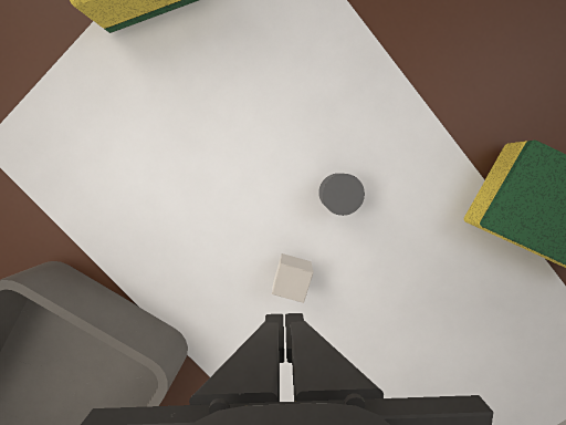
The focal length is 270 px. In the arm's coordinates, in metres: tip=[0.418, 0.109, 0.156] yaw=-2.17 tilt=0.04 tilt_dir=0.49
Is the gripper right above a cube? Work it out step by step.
Cube: pixel (292, 278)
Where the gripper would land: (286, 252)
Gap right in the picture ≈ 0.005 m
Gap up in the picture ≈ -0.014 m
Picture right, in the arm's axes = (cos(yaw), sin(yaw)) = (cos(-2.17), sin(-2.17)) = (-0.564, -0.826)
Picture up, in the arm's axes = (-sin(yaw), cos(yaw)) = (0.826, -0.564)
Move = gap right · picture right + gap up · picture up = 0.005 · (-0.564, -0.826) + (-0.014) · (0.826, -0.564) = (-0.014, 0.004) m
New position = tip + move = (0.418, 0.109) + (-0.014, 0.004) = (0.404, 0.113) m
Length of the move = √((-0.014)² + 0.004²) = 0.015 m
Lined up (within 0.02 m)? 0.015 < 0.02, so yes
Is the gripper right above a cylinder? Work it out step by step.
Cylinder: pixel (342, 194)
Where the gripper would land: (286, 252)
Gap right in the picture ≈ 0.044 m
Gap up in the picture ≈ 0.053 m
Picture right, in the arm's axes = (cos(yaw), sin(yaw)) = (cos(-2.17), sin(-2.17)) = (-0.564, -0.826)
Picture up, in the arm's axes = (-sin(yaw), cos(yaw)) = (0.826, -0.564)
Move = gap right · picture right + gap up · picture up = 0.044 · (-0.564, -0.826) + 0.053 · (0.826, -0.564) = (0.019, -0.066) m
New position = tip + move = (0.418, 0.109) + (0.019, -0.066) = (0.437, 0.043) m
Length of the move = √(0.019² + (-0.066)²) = 0.069 m
Lined up (within 0.02 m)? 0.069 ≥ 0.02, so no
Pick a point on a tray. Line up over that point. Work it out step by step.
Tray: pixel (73, 361)
Where the gripper would land: (286, 252)
Gap right in the picture ≈ -0.210 m
Gap up in the picture ≈ -0.105 m
Picture right, in the arm's axes = (cos(yaw), sin(yaw)) = (cos(-2.17), sin(-2.17)) = (-0.564, -0.826)
Picture up, in the arm's axes = (-sin(yaw), cos(yaw)) = (0.826, -0.564)
Move = gap right · picture right + gap up · picture up = -0.210 · (-0.564, -0.826) + (-0.105) · (0.826, -0.564) = (0.032, 0.233) m
New position = tip + move = (0.418, 0.109) + (0.032, 0.233) = (0.450, 0.342) m
Length of the move = √(0.032² + 0.233²) = 0.235 m
Lined up to begin with (within 0.02 m)? 0.235 ≥ 0.02, so no
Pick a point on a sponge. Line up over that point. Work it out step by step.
Sponge: pixel (525, 199)
Where the gripper would land: (286, 252)
Gap right in the picture ≈ 0.183 m
Gap up in the picture ≈ 0.045 m
Picture right, in the arm's axes = (cos(yaw), sin(yaw)) = (cos(-2.17), sin(-2.17)) = (-0.564, -0.826)
Picture up, in the arm's axes = (-sin(yaw), cos(yaw)) = (0.826, -0.564)
Move = gap right · picture right + gap up · picture up = 0.183 · (-0.564, -0.826) + 0.045 · (0.826, -0.564) = (-0.066, -0.177) m
New position = tip + move = (0.418, 0.109) + (-0.066, -0.177) = (0.352, -0.068) m
Length of the move = √((-0.066)² + (-0.177)²) = 0.189 m
Lined up to begin with (within 0.02 m)? 0.189 ≥ 0.02, so no
